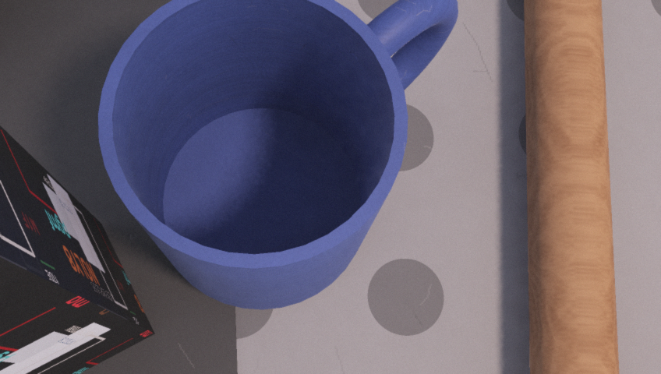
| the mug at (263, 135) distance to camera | 24.2 cm |
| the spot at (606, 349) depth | 21.1 cm |
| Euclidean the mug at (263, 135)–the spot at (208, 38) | 5.7 cm |
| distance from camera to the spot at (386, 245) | 24.0 cm |
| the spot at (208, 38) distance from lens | 19.0 cm |
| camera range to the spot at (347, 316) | 23.3 cm |
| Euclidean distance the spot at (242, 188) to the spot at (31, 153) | 6.8 cm |
